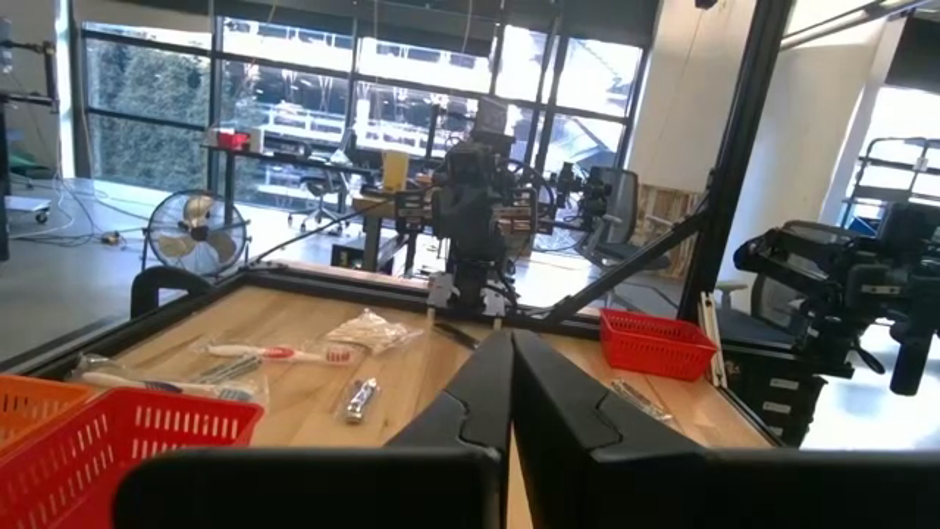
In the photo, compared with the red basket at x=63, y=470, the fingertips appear higher.
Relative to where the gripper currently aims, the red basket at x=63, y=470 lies 271 mm to the left and 168 mm down.
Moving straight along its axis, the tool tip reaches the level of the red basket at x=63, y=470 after 140 mm.
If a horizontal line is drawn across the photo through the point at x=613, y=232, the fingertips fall below it.
